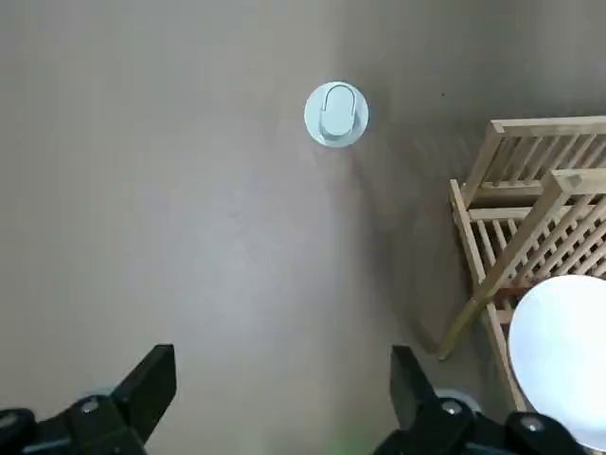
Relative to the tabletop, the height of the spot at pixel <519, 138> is 4 inches.
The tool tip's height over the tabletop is 17 inches.
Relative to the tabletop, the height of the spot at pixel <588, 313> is 7 inches.
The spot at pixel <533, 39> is 0 inches above the tabletop.
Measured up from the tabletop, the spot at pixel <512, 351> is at 7 inches.
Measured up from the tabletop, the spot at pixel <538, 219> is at 10 inches.
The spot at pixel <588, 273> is 6 inches above the tabletop.
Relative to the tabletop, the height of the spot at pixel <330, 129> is 10 inches.
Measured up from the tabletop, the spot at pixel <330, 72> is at 0 inches.
